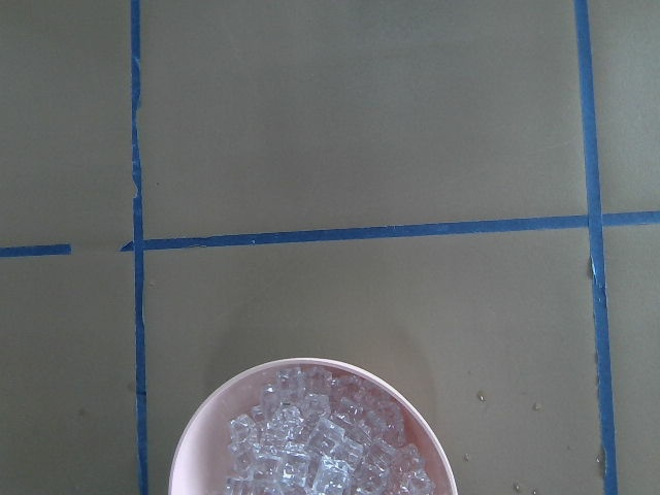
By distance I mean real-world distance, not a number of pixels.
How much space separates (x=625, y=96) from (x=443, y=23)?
0.162m

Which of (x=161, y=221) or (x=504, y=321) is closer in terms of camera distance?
(x=504, y=321)

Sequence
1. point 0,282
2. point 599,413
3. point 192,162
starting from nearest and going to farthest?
point 599,413 < point 192,162 < point 0,282

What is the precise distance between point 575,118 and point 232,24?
1.042 ft

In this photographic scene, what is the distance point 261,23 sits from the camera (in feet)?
1.455

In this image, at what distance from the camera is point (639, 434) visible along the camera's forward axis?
38.0 centimetres

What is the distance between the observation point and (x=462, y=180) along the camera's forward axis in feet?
1.342

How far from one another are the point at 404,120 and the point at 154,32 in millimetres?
259

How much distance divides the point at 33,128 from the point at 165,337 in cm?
25.3

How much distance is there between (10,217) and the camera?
1.584 ft

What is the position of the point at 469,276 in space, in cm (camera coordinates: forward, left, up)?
(40.6, -11.8, -2.6)

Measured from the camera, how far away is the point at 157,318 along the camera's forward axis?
0.453m

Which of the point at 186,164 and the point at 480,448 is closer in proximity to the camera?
the point at 480,448

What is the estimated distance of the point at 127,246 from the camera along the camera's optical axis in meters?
0.460

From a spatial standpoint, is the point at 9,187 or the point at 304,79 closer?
the point at 304,79

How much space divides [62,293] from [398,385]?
0.337 metres

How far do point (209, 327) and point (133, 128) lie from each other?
20.7 cm

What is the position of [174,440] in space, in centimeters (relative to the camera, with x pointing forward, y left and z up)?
(44.6, 14.6, -18.2)

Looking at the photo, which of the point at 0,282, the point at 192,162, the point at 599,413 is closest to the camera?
the point at 599,413

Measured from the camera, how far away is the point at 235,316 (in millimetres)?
440

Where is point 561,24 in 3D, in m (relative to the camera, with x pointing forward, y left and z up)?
(0.399, -0.193, 0.186)

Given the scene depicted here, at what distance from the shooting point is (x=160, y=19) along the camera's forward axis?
1.514 ft

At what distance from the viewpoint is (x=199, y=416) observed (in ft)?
1.120
